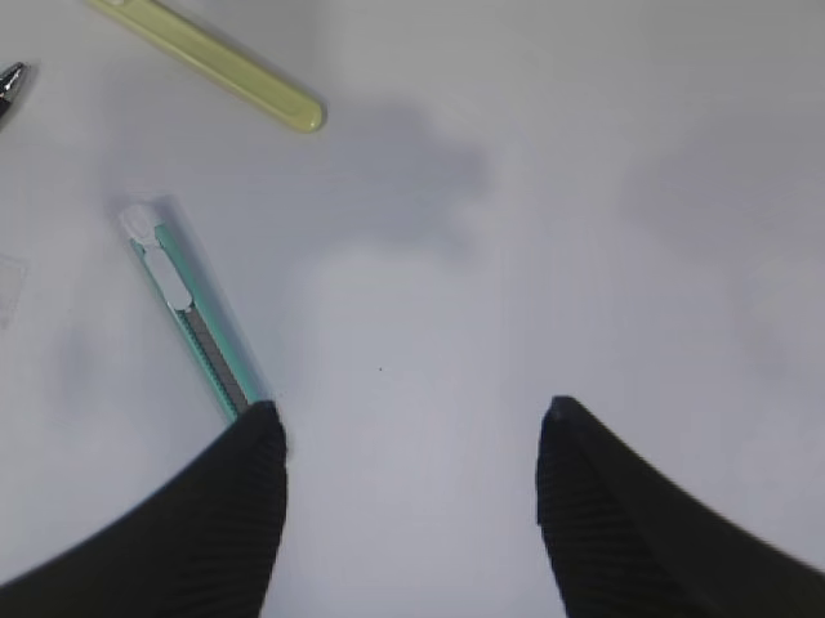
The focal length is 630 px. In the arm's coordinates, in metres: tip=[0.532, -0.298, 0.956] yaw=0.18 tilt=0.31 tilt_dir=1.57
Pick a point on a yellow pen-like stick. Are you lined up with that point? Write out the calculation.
Yellow pen-like stick: at (213, 66)
Where the gripper would land: (379, 295)
Offset right in the image ≈ -0.070 m
Offset up in the image ≈ 0.099 m
Image right, in the arm's axes = (cos(yaw), sin(yaw)) = (cos(0.18), sin(0.18)) = (0.984, 0.179)
Image up, in the arm's axes = (-sin(yaw), cos(yaw)) = (-0.179, 0.984)
Move = offset right * image right + offset up * image up = -0.070 * (0.984, 0.179) + 0.099 * (-0.179, 0.984) = (-0.087, 0.085) m
New position = tip + move = (0.532, -0.298) + (-0.087, 0.085) = (0.445, -0.213) m
Length of the move = sqrt((-0.087)^2 + 0.085^2) = 0.122 m
Lined up (within 0.02 m)? 0.122 >= 0.02, so no
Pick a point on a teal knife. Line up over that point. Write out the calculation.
Teal knife: at (195, 310)
Where the gripper would land: (379, 295)
Offset right in the image ≈ -0.079 m
Offset up in the image ≈ -0.004 m
Image right, in the arm's axes = (cos(yaw), sin(yaw)) = (cos(0.18), sin(0.18)) = (0.984, 0.179)
Image up, in the arm's axes = (-sin(yaw), cos(yaw)) = (-0.179, 0.984)
Move = offset right * image right + offset up * image up = -0.079 * (0.984, 0.179) + (-0.004) * (-0.179, 0.984) = (-0.077, -0.018) m
New position = tip + move = (0.532, -0.298) + (-0.077, -0.018) = (0.455, -0.316) m
Length of the move = sqrt((-0.077)^2 + (-0.018)^2) = 0.079 m
Lined up before moving (within 0.02 m)? 0.079 >= 0.02, so no
